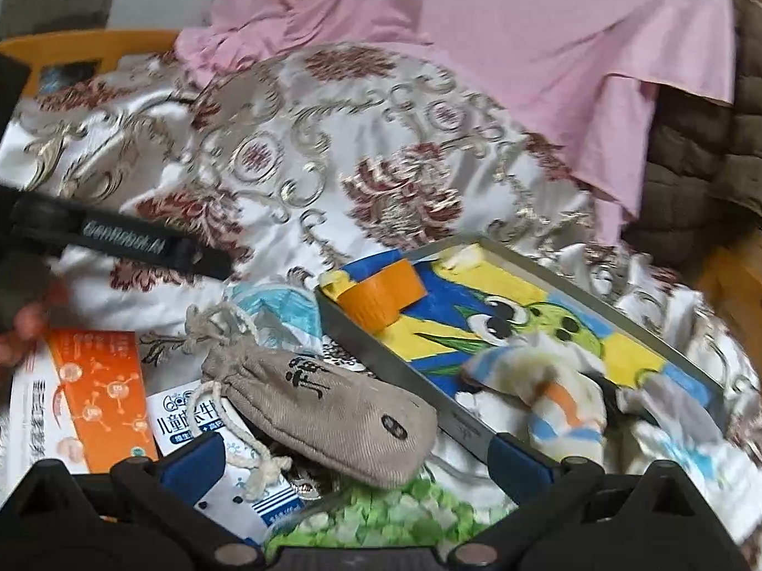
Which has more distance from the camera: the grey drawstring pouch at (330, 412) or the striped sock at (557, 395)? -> The striped sock lies farther out.
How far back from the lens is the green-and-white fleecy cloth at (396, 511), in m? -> It's roughly 0.175 meters from the lens.
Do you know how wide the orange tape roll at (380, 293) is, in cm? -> Something like 3.8 centimeters.
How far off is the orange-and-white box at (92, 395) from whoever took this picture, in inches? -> The camera is 6.7 inches from the orange-and-white box at (92, 395).
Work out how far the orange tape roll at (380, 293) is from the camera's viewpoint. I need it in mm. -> Estimated at 306 millimeters.
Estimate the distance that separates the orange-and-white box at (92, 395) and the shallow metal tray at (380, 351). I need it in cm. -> Just about 18.6 centimeters.
